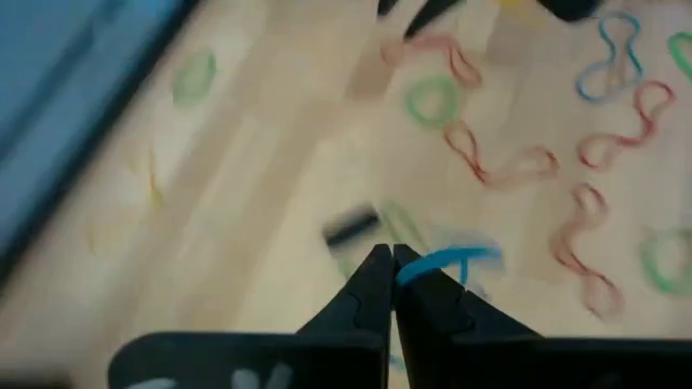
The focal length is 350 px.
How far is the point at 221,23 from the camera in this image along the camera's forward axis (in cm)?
46.4

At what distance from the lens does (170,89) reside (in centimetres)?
43.3

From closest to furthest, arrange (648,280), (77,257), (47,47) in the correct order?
(648,280)
(77,257)
(47,47)

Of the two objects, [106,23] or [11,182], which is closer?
[11,182]

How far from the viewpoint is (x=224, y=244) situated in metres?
0.363

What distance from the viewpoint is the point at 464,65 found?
41.9 centimetres

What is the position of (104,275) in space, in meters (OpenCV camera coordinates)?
(-0.254, 0.079, 0.359)

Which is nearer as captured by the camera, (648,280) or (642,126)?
(648,280)

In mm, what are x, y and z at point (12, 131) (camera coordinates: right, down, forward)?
(-379, -76, 391)

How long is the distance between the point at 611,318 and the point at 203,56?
533 mm

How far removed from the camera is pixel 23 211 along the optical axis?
0.373 m

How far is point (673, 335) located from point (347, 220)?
31.2cm

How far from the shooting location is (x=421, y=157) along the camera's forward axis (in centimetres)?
38.3

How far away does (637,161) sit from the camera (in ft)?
1.203

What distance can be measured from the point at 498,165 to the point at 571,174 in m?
0.075

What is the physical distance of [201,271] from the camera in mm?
355

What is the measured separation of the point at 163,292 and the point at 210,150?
0.160m

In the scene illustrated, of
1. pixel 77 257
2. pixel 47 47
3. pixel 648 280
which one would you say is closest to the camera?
pixel 648 280

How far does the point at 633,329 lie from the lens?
31.4 centimetres

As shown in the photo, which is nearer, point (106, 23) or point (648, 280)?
point (648, 280)

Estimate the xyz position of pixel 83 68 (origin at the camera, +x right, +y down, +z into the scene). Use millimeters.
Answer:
(-321, -157, 419)

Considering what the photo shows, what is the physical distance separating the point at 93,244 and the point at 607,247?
20.74 inches

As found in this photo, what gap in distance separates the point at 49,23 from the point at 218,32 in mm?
199
